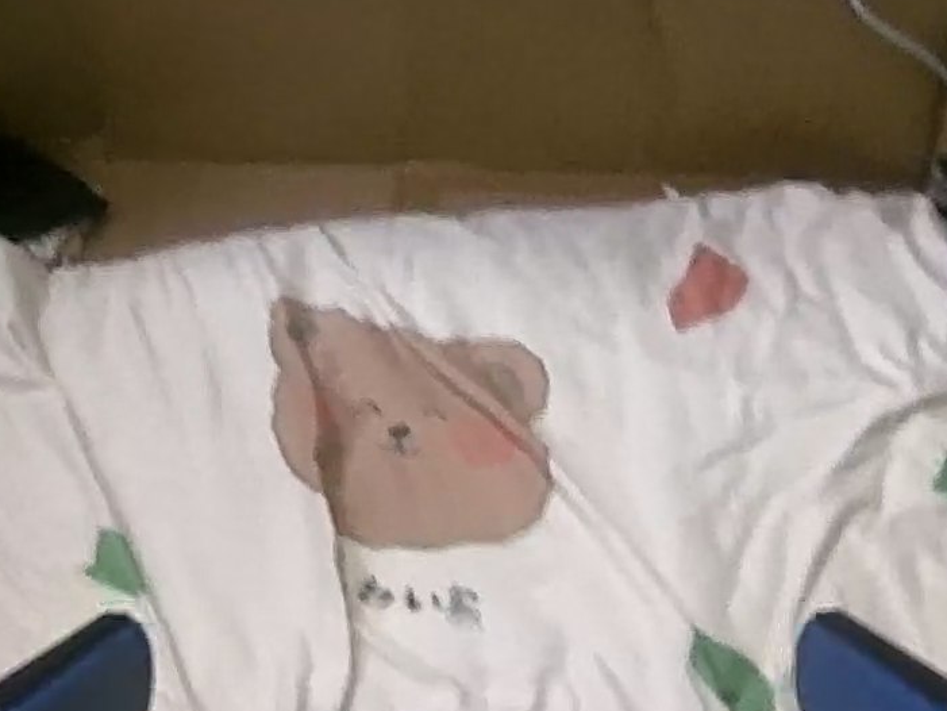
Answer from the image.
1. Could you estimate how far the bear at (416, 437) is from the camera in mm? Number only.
627
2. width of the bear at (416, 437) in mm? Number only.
166
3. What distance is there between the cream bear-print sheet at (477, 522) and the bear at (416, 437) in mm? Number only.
75
